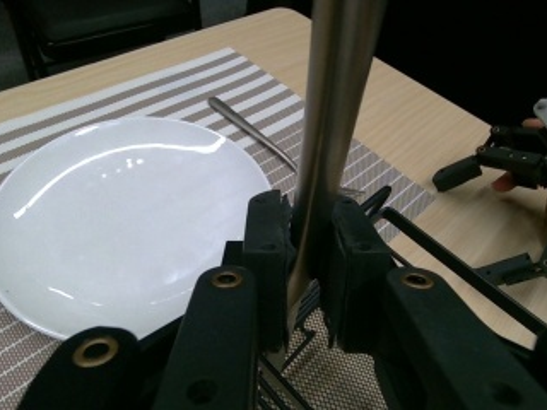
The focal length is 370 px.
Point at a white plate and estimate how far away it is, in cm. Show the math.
Pixel: (117, 209)
Endpoints: (31, 326), (190, 125)
Apparent span = sqrt((190 - 31)^2 + (326 - 125)^2) = 256 px
True span: about 19.5 cm
Depth = focal length * true span / apparent span = 370 * 19.5 / 256 = 28.2 cm
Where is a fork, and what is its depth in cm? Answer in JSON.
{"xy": [221, 106], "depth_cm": 37.4}
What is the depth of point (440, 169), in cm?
33.2
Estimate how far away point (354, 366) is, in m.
0.234
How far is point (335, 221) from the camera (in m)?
0.090
